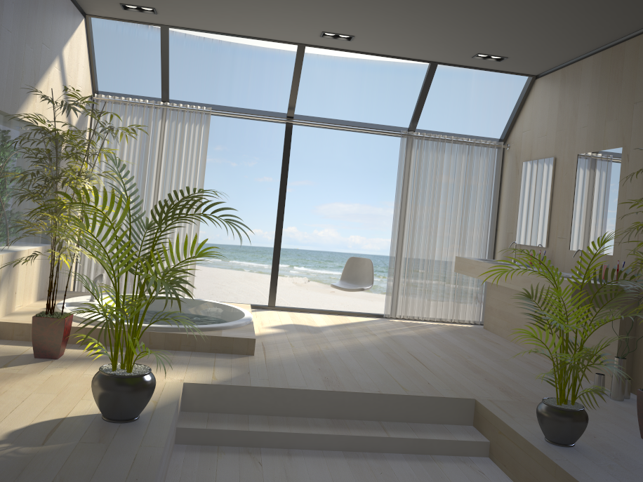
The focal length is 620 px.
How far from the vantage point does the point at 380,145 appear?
17047 millimetres

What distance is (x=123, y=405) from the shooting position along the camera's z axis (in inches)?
116

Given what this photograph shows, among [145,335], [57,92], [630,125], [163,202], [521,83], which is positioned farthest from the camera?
[521,83]

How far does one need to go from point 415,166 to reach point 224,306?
2604 millimetres

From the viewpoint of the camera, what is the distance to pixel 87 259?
6.45 meters

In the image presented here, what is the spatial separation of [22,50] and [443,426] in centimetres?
381

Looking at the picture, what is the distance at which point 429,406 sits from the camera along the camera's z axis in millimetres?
3982

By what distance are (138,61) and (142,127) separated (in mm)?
10239

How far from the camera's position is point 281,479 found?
10.4 feet

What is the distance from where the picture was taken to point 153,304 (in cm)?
600

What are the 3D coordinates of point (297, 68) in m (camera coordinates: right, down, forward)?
(-0.24, -1.77, 6.28)

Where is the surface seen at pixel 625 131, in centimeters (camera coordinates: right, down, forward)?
(241, -87, 487)

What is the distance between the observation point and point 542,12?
4.58 m

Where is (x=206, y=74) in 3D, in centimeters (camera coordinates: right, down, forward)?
(-307, -445, 1641)

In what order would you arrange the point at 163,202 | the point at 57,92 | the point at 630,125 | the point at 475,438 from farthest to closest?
1. the point at 163,202
2. the point at 57,92
3. the point at 630,125
4. the point at 475,438

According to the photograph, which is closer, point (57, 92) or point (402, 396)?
point (402, 396)

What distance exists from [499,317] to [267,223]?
11046 mm

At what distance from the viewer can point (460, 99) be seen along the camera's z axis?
16.8 m

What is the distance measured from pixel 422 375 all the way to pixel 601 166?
2.36m

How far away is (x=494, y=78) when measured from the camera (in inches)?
654

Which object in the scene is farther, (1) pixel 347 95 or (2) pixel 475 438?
(1) pixel 347 95

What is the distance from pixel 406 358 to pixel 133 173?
3403mm
